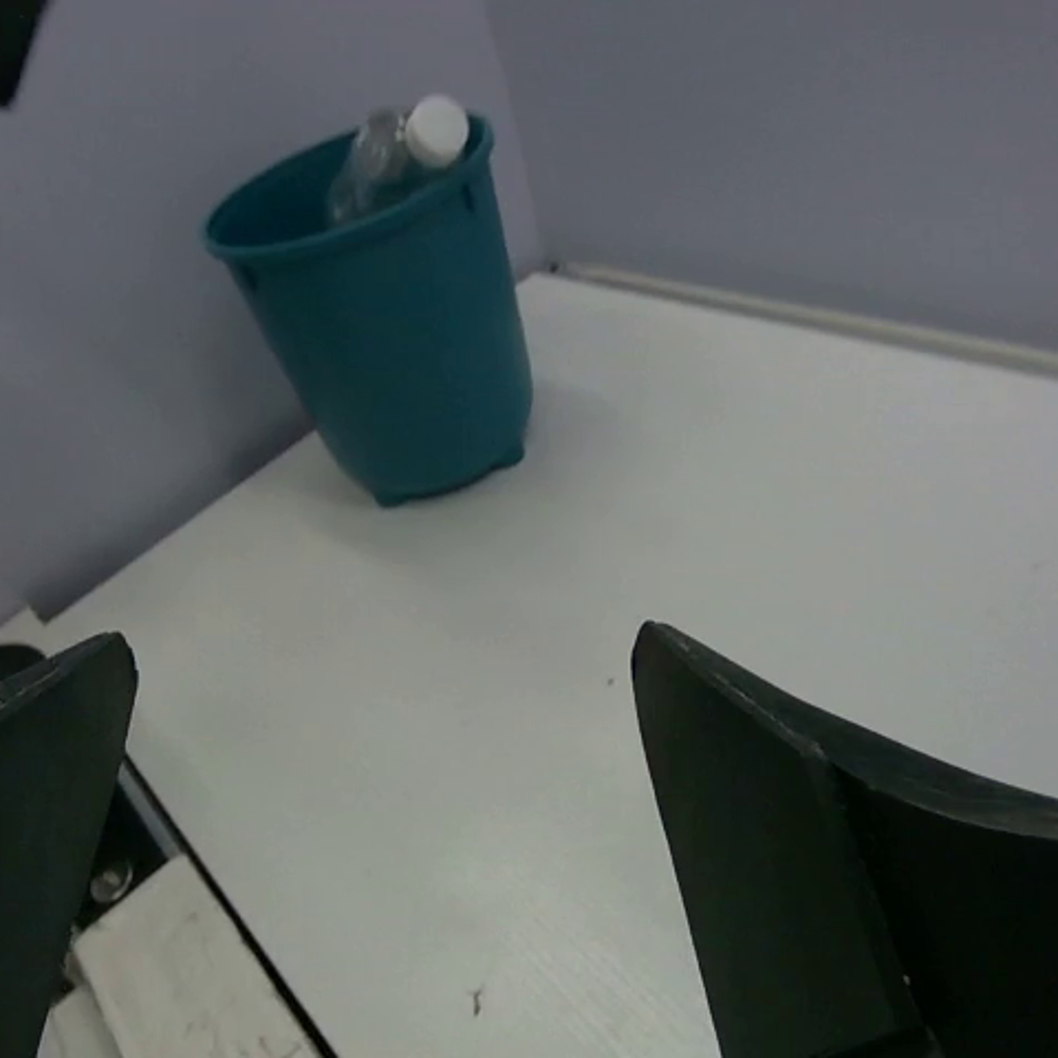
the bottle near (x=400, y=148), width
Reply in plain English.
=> The bottle near (x=400, y=148) has a width of 0.064 meters.
